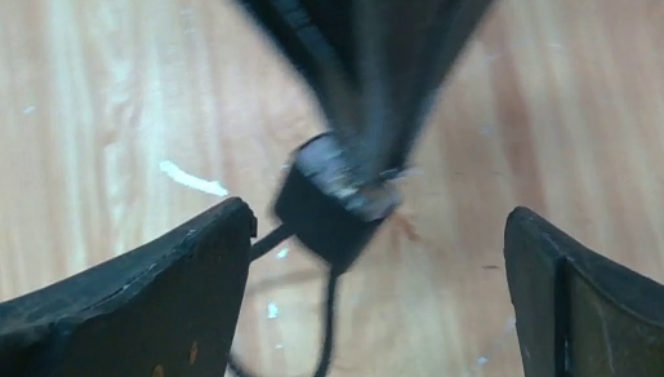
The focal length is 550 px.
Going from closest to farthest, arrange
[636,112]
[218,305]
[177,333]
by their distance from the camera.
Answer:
[177,333] → [218,305] → [636,112]

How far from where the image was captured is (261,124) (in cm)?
27.0

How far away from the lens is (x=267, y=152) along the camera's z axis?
269mm

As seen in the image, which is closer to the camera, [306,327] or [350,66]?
[350,66]

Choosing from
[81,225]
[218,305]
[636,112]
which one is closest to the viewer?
[218,305]

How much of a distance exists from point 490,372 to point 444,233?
6.7 centimetres

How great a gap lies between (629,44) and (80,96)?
271mm

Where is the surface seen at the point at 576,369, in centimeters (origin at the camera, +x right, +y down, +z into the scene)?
(3.9, 2.9, 8.7)

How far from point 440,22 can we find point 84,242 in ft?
0.750

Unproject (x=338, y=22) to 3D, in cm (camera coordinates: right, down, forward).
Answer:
(0.1, -3.3, 10.9)

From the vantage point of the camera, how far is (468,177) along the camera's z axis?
25.9cm

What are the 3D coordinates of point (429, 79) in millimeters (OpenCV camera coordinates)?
(21, -23, 113)

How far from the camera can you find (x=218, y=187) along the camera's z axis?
27.0 centimetres

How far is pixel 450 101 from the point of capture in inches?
10.32

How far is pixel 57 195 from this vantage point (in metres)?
0.276

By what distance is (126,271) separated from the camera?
0.330ft

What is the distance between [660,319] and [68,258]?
0.262 meters

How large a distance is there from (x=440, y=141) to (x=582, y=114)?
2.81 inches

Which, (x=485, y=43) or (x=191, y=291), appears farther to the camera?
(x=485, y=43)

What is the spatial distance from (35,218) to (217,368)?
0.609 feet

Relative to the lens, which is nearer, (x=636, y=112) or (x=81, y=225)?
(x=636, y=112)

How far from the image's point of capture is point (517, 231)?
128mm

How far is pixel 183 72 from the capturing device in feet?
0.901
